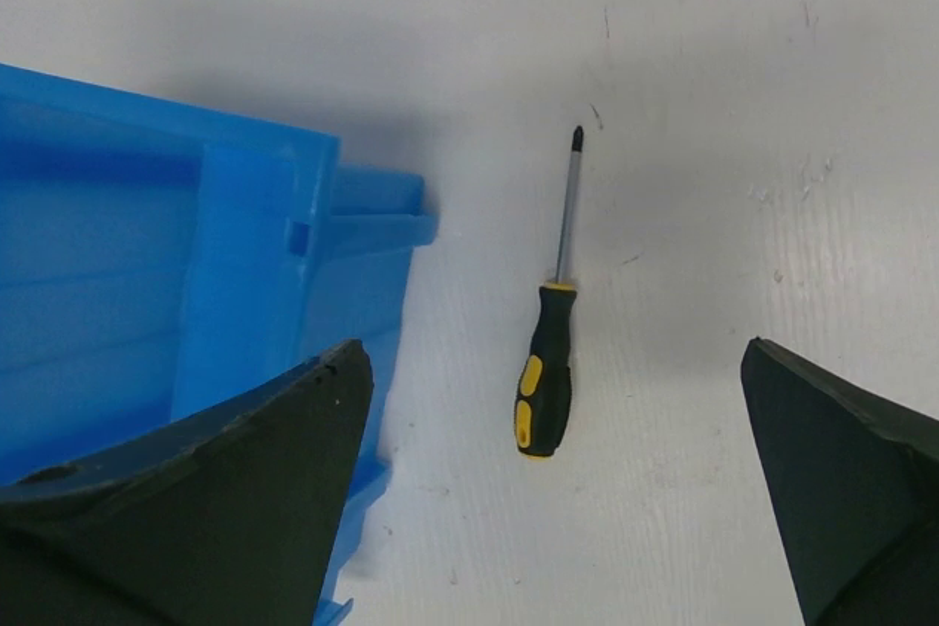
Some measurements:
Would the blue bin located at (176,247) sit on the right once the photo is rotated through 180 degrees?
yes
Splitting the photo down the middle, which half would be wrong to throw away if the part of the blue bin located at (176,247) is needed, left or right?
left
